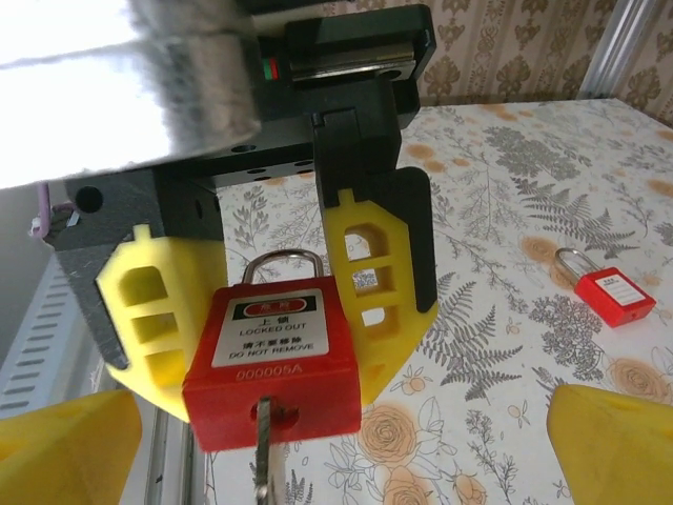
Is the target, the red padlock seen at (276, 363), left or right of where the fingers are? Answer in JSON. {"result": "left"}
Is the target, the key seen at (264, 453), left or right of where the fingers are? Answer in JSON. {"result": "left"}
